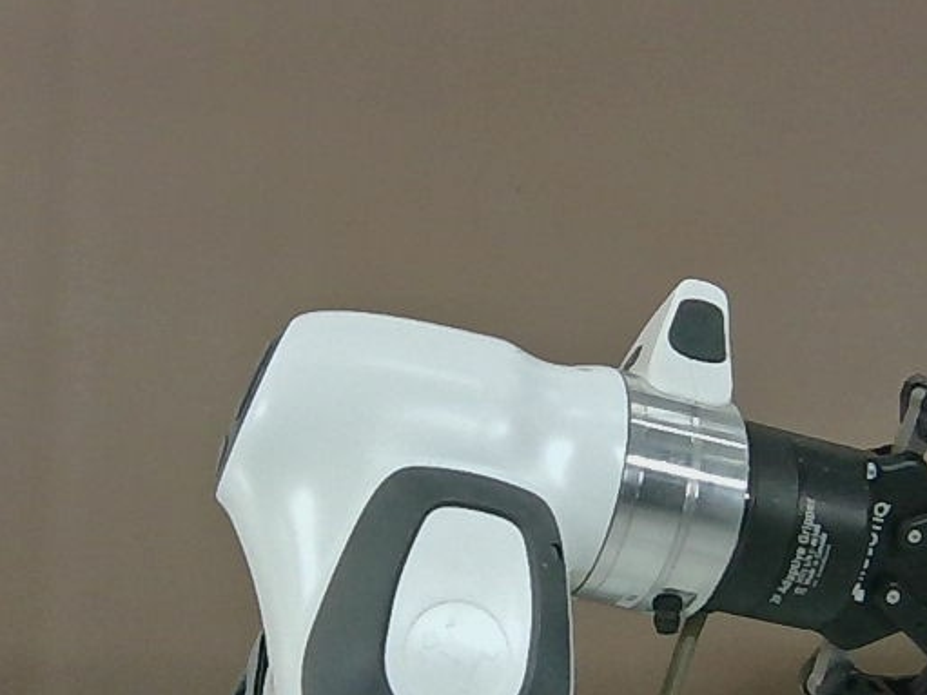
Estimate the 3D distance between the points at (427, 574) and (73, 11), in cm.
71.1
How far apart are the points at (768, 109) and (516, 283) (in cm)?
23.1
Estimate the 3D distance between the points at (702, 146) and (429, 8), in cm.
22.9
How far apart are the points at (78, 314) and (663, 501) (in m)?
0.590
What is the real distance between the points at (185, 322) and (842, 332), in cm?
47.1
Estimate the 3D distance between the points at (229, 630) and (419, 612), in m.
0.512
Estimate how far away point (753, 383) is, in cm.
88.6
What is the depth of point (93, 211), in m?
0.897
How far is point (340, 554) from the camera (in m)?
0.402
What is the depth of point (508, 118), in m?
0.915
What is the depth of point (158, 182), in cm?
89.8
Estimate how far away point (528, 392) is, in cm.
43.4
